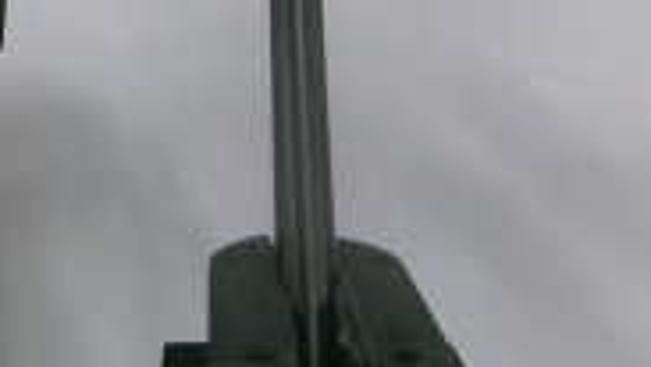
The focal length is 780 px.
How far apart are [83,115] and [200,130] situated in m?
0.060

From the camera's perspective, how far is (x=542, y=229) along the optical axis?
266 millimetres

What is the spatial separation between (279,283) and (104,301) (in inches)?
6.76

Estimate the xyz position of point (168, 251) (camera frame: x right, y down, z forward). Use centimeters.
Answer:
(-5.6, 2.4, 26.9)

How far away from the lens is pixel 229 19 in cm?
40.8

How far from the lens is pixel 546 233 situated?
10.41 inches

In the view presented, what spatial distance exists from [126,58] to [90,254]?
14.6 cm

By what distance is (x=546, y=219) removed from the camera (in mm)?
270

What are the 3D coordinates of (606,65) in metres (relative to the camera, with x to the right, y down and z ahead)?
(0.115, -0.048, 0.344)

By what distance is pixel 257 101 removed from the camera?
34.3 centimetres

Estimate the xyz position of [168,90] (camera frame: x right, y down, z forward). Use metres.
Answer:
(-0.073, -0.042, 0.357)

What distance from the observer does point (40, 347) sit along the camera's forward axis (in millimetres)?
235

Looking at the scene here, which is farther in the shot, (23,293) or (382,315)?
(23,293)

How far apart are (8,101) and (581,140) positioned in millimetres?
255

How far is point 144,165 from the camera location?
31.0 cm

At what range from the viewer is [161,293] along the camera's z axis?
0.252 m

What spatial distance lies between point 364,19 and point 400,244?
164 millimetres

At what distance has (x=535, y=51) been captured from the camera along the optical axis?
357 mm

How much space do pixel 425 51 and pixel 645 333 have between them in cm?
17.7
